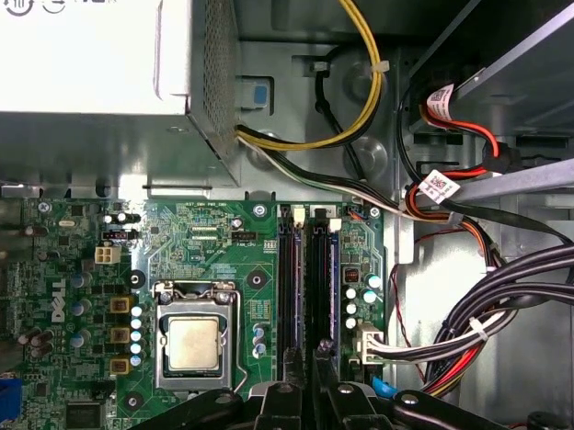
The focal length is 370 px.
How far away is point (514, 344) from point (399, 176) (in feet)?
0.477

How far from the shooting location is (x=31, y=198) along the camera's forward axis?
22.4 centimetres

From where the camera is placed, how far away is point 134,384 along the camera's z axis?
0.724 feet

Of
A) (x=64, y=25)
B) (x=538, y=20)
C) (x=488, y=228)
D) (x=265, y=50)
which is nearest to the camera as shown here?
(x=64, y=25)

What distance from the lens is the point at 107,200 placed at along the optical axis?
226 mm

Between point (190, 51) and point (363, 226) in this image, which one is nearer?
point (190, 51)

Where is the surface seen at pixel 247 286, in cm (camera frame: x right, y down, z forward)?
(-2.4, 4.5, 22.7)

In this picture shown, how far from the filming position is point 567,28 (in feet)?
0.385

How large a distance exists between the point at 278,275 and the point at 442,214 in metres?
0.104

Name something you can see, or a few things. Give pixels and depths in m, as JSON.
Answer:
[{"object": "grey power supply", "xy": [95, 78], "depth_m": 0.087}, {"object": "CPU socket", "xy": [192, 343], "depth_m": 0.218}, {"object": "motherboard", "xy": [222, 253], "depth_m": 0.228}]

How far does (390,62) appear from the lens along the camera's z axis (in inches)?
9.69

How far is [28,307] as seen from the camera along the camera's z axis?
220 mm

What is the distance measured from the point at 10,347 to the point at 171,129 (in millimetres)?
204

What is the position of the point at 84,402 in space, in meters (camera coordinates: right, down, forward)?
(-0.124, 0.115, 0.218)

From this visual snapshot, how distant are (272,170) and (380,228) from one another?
0.259ft

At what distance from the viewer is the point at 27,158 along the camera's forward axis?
145 mm

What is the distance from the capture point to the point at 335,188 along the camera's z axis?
0.749 feet

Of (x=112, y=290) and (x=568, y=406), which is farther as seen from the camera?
(x=568, y=406)
